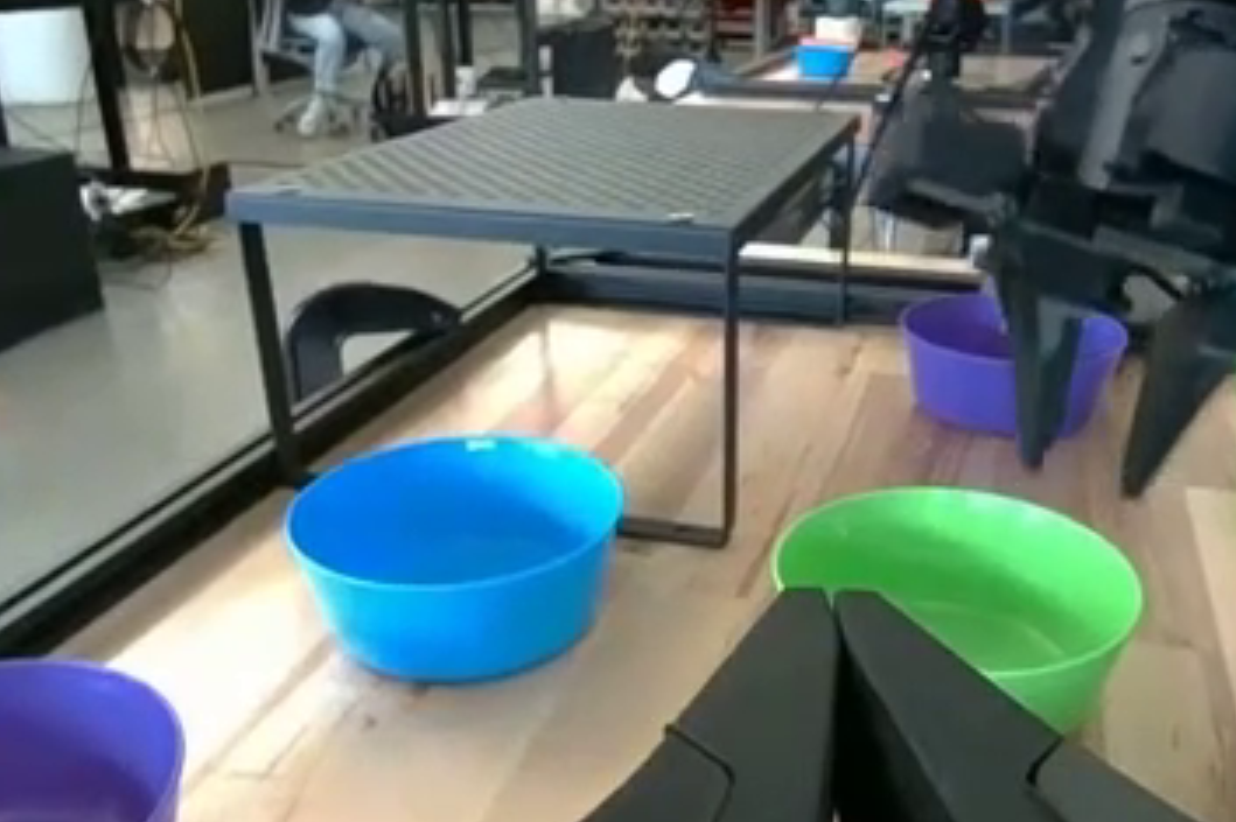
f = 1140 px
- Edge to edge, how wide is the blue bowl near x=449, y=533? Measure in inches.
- Around 4 inches.
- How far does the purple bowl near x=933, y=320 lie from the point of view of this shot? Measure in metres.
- Around 0.65 metres.
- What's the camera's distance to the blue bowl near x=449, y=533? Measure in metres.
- Around 0.46 metres.
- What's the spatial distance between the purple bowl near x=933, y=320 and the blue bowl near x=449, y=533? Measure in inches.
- Around 12 inches.
